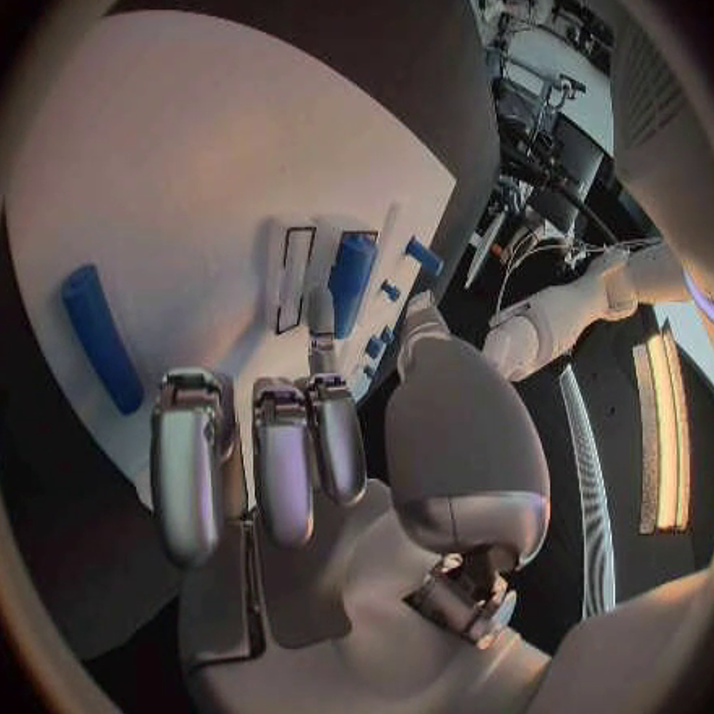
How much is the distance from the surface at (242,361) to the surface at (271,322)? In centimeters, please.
2.8

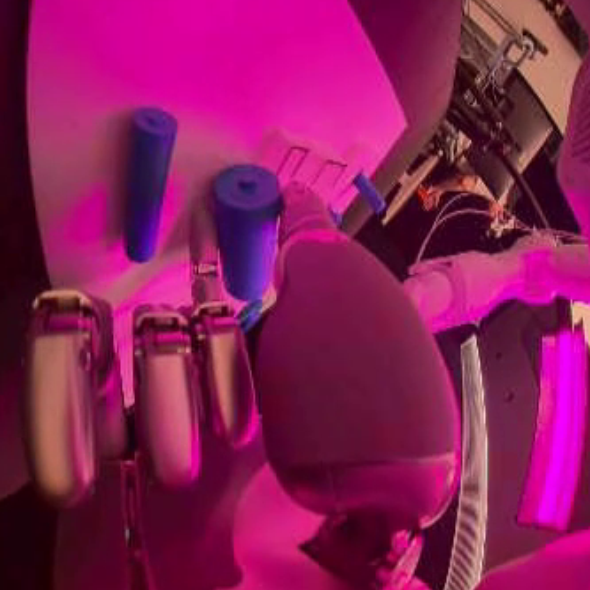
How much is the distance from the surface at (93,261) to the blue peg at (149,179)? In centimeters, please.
4.8

